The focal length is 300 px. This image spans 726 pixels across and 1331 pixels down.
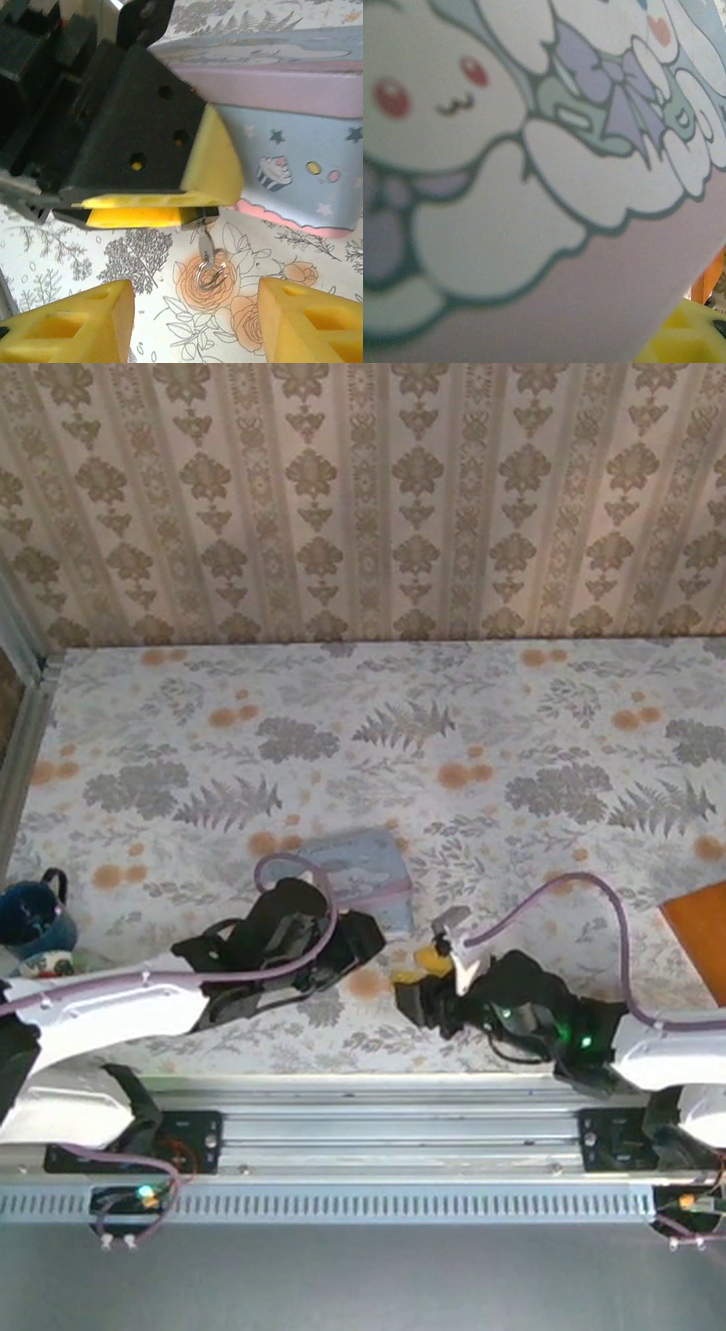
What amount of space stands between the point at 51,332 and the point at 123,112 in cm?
6.5

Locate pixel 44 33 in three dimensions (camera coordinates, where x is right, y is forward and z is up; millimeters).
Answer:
(-44, 96, 48)

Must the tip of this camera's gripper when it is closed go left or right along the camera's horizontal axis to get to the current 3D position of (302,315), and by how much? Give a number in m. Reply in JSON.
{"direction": "right", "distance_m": 0.023}

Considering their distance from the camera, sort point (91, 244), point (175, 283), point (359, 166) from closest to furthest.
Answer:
point (359, 166), point (175, 283), point (91, 244)

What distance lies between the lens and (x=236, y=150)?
0.445ft

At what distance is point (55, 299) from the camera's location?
225 millimetres

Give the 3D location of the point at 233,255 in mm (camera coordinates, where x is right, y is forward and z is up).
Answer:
(35, 195, -49)

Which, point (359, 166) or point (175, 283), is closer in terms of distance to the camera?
point (359, 166)

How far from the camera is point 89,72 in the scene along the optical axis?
0.335ft

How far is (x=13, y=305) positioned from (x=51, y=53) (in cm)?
22.1

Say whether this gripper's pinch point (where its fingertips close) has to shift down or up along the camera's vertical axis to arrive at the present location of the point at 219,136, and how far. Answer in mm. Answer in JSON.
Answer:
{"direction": "up", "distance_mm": 52}

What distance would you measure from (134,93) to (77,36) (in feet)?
0.090

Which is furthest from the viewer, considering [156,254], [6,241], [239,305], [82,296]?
[6,241]

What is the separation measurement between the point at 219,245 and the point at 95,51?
0.474 ft

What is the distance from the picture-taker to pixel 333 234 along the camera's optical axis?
5.02 inches

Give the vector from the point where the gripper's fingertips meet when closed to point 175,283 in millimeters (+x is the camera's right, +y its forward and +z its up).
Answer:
(-8, 104, -33)

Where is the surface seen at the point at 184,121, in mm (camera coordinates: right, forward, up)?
(1, 102, 20)

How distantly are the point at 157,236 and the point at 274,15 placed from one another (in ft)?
1.104

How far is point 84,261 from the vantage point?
23.7 centimetres

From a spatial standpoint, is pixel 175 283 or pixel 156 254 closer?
pixel 175 283

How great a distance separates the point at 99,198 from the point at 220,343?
120mm

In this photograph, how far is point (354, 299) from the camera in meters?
0.153

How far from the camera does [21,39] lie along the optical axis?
8.3 cm

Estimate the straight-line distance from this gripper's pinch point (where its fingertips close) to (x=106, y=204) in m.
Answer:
0.042

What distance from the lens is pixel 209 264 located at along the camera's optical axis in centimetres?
19.1

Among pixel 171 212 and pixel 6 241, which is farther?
pixel 6 241

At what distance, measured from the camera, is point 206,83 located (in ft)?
0.426
